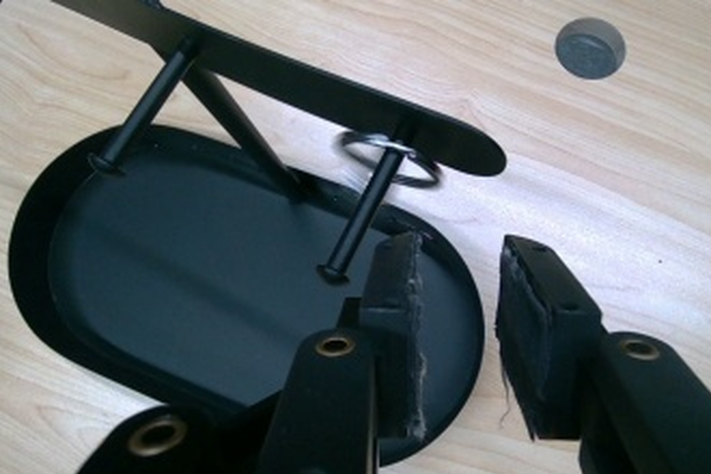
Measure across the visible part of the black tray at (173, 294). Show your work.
True size ≈ 30.2 cm
Opposite edges: (19, 210), (475, 374)
Apparent size = √((475 - 19)² + (374 - 210)²) = 485 px
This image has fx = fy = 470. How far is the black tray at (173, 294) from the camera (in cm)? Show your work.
Depth = focal length · true size / apparent size = 470 · 30.2 / 485 = 29.3 cm
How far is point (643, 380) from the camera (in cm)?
6.5
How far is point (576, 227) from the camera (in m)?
0.305
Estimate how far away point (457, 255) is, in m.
0.275
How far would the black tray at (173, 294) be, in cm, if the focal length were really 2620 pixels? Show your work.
Depth = focal length · true size / apparent size = 2620 · 30.2 / 485 = 163.1 cm
